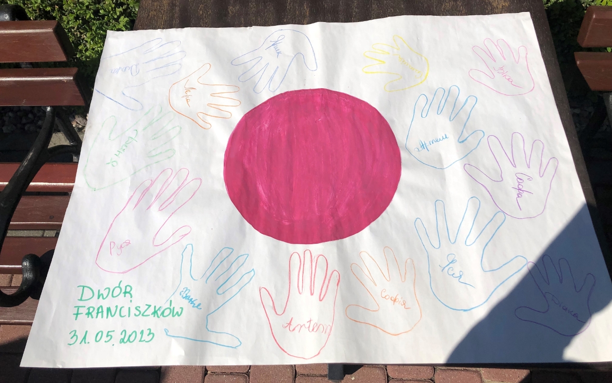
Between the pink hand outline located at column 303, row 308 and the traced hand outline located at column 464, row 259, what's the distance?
Roughly 251 mm.

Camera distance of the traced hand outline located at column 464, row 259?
Roughly 652 mm.

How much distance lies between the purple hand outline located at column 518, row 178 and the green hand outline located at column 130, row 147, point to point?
Roughly 648 mm.

